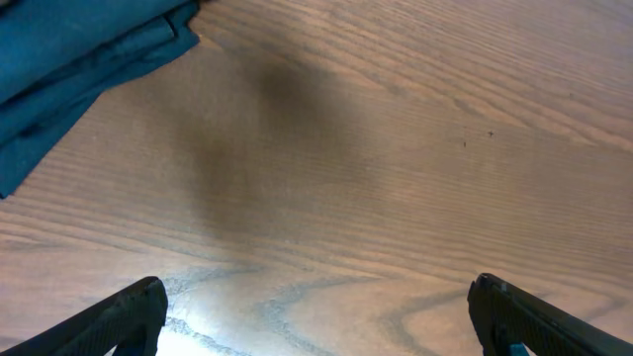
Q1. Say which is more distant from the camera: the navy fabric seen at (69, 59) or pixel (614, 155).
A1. Pixel (614, 155)

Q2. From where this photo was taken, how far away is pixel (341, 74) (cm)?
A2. 31.3 cm

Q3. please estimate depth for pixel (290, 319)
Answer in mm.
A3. 265 mm

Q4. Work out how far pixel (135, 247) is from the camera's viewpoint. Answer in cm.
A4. 24.4 cm

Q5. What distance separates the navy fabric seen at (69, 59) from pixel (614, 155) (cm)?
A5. 56.5 cm

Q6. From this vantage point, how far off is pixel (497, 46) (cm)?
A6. 37.1 cm

